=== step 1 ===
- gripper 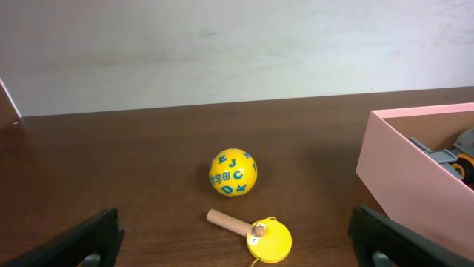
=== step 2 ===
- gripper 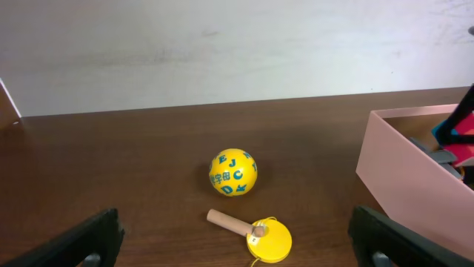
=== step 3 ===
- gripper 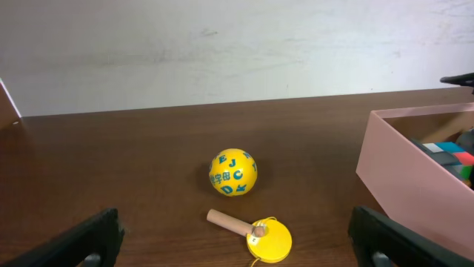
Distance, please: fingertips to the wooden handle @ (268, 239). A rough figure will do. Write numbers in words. eight inches
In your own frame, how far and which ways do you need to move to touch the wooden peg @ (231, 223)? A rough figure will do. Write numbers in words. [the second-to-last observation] zero inches left, six inches down, five inches forward
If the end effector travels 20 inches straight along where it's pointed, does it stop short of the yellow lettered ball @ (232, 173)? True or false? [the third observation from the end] false
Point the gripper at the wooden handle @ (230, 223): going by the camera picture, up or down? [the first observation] down
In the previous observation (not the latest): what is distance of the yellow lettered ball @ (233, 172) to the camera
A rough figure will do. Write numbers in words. twelve inches
